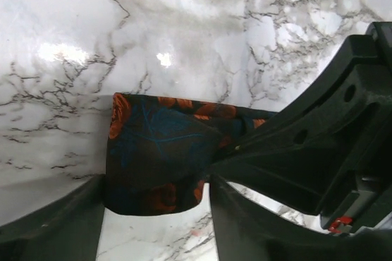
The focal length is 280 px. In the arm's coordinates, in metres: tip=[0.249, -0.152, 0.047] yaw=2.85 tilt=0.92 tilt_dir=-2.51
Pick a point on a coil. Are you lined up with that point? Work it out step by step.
Coil: pixel (156, 154)
Spot straight below the gripper: (144, 176)
Error right in the image: about 0.008 m
Error up in the image: about 0.012 m
Image right, in the arm's axes = (cos(yaw), sin(yaw)) = (cos(2.85), sin(2.85)) = (-0.958, 0.287)
Image up, in the arm's axes = (-sin(yaw), cos(yaw)) = (-0.287, -0.958)
Move = error right * image right + error up * image up = 0.008 * (-0.958, 0.287) + 0.012 * (-0.287, -0.958) = (-0.011, -0.009) m
New position = tip + move = (0.249, -0.152) + (-0.011, -0.009) = (0.238, -0.161) m
Distance to move = sqrt((-0.011)^2 + (-0.009)^2) = 0.014 m
Lined up (within 0.02 m)? 0.014 < 0.02, so yes
